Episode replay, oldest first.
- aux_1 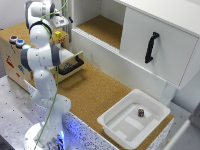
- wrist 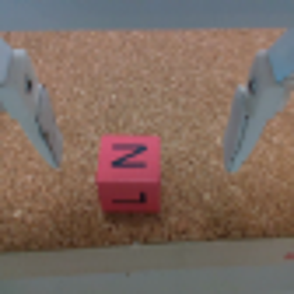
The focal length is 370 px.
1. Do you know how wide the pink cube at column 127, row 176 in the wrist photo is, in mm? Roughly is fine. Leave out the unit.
32
